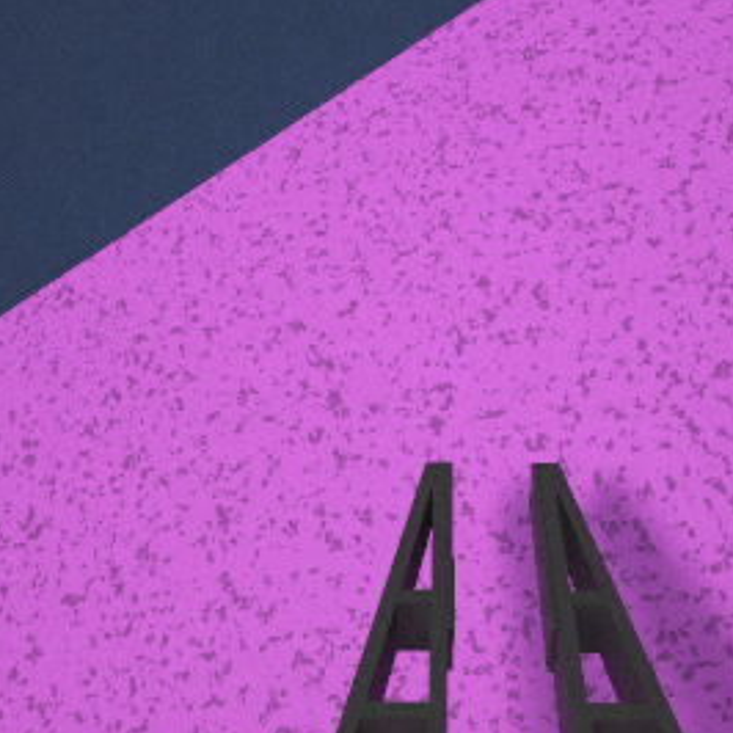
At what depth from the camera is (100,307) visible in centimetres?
24.6

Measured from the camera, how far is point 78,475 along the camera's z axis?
0.229 m

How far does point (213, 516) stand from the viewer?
0.695ft

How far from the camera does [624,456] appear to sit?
182 millimetres

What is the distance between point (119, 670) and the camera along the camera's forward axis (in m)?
0.207

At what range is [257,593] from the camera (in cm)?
20.2
